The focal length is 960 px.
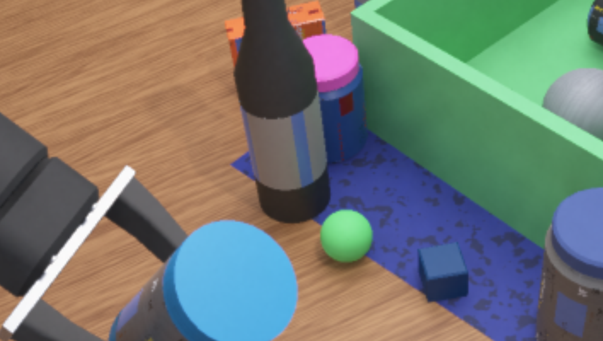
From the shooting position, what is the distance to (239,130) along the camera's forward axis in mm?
870

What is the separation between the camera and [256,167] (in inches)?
29.72

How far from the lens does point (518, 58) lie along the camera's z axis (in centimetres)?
89.1

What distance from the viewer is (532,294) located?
71.1 centimetres

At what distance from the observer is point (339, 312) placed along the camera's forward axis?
71.6 cm

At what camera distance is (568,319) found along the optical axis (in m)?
0.618

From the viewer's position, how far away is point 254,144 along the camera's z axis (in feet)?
2.401
